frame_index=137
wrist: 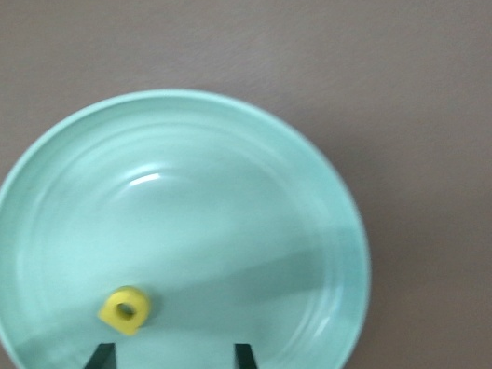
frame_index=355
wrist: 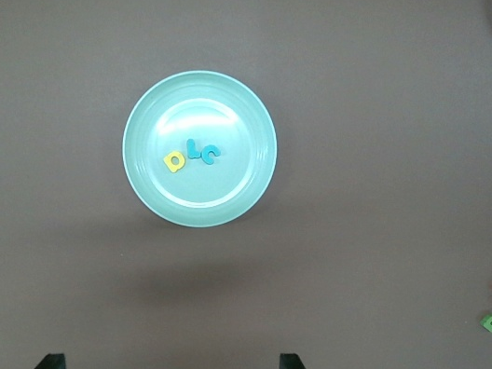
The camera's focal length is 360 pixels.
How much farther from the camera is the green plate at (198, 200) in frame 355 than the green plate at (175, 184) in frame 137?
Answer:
30.0 centimetres
